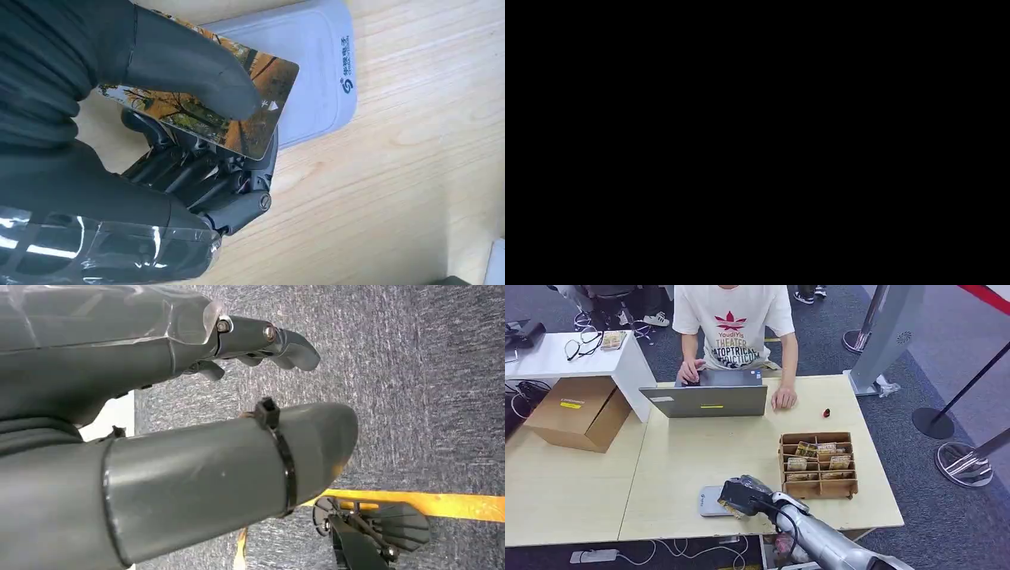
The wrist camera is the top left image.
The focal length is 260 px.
the spot at (126, 166) z distance from camera ... 18.1 cm.
